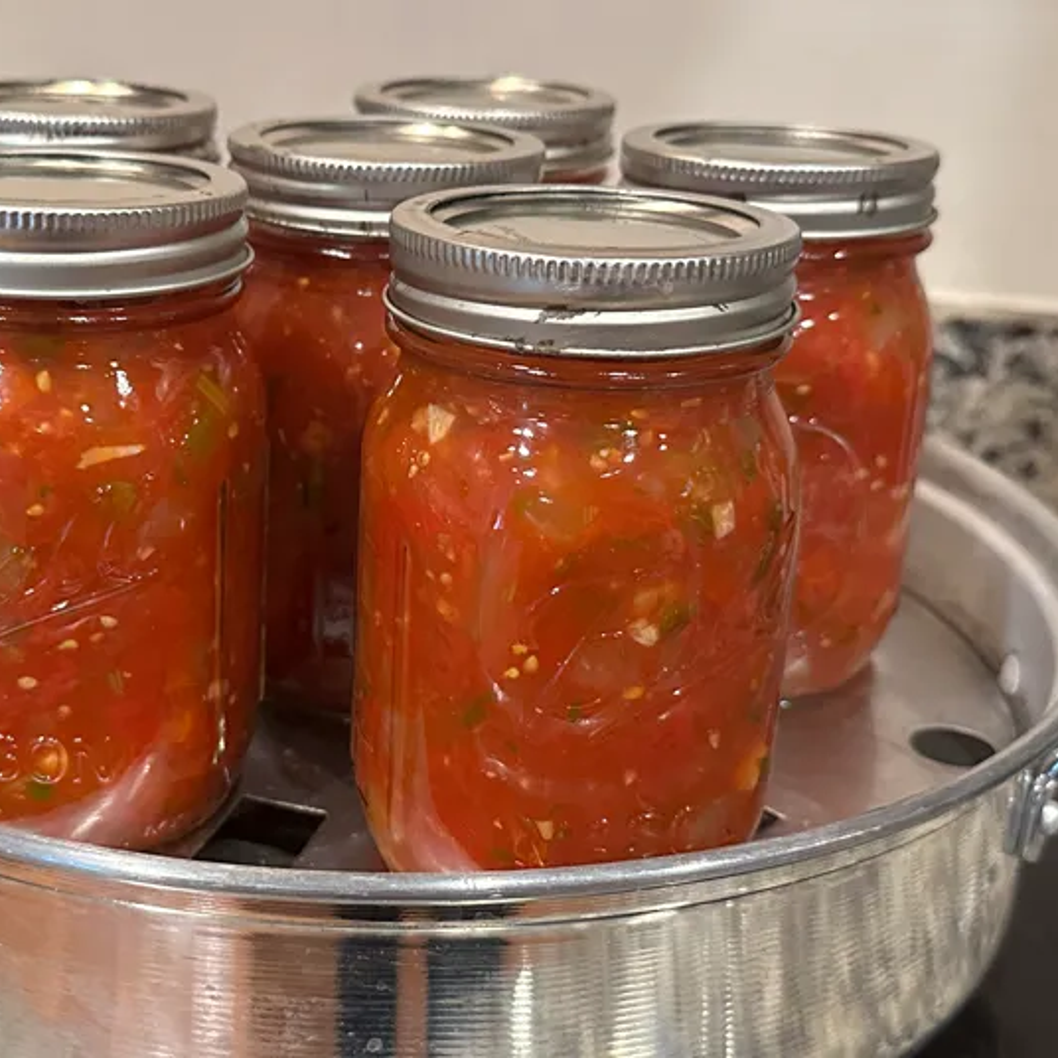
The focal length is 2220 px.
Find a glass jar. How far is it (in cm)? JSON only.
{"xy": [58, 488], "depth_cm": 42.4}
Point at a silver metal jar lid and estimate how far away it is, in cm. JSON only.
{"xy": [593, 269], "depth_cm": 39.0}
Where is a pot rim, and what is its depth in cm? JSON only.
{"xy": [304, 883], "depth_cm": 38.7}
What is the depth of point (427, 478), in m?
0.42
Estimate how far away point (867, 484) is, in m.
0.52
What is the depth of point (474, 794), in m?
0.43
